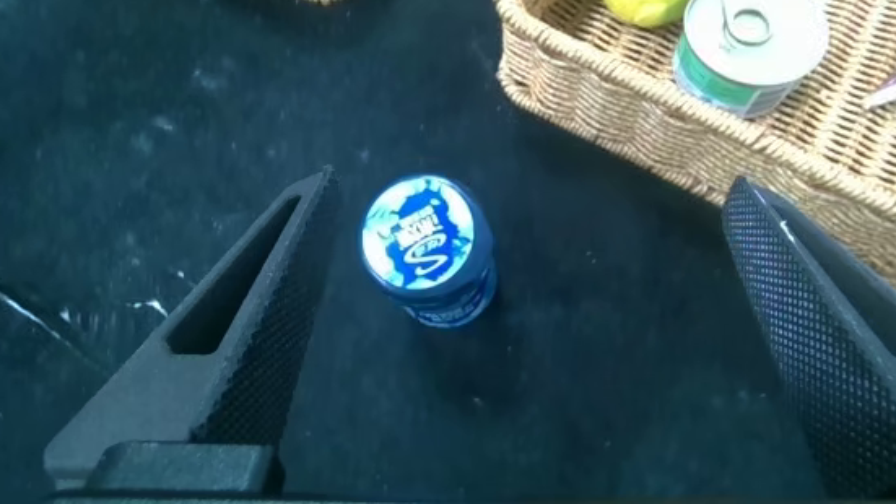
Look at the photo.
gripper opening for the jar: 1.7 inches.
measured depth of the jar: 7.4 inches.
